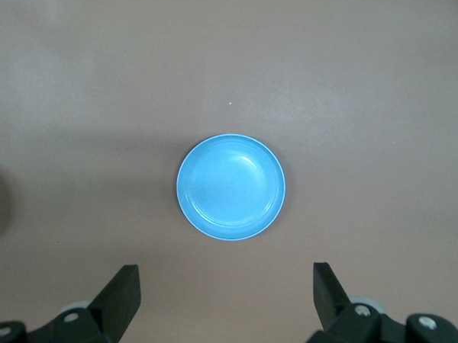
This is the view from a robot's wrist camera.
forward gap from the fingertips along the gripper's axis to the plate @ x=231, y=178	0.387 metres.
